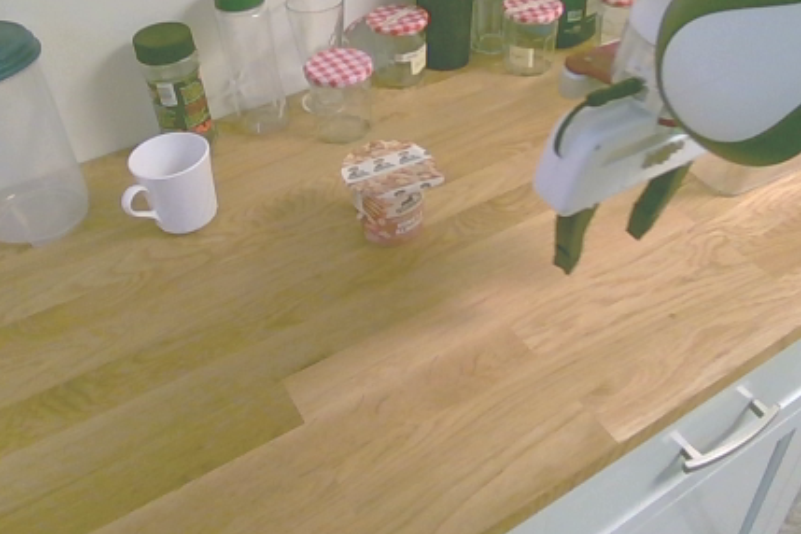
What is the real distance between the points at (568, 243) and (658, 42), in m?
0.19
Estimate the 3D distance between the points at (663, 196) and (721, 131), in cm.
27.0
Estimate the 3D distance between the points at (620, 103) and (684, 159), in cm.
11.2
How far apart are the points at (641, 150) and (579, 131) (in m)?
0.07
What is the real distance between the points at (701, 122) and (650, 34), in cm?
12.7
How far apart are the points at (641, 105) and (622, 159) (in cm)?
4.3
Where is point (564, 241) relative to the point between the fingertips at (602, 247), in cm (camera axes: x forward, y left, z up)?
-4.3, 4.3, 0.9
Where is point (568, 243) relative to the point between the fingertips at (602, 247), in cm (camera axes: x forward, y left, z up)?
-4.8, 4.0, 0.8
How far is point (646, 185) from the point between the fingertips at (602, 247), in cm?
6.6
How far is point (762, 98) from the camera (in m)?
0.34
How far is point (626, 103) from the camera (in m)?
0.51
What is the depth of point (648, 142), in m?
0.53
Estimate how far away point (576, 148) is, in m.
0.49
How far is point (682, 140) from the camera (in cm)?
55.7
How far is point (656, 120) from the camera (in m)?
0.51
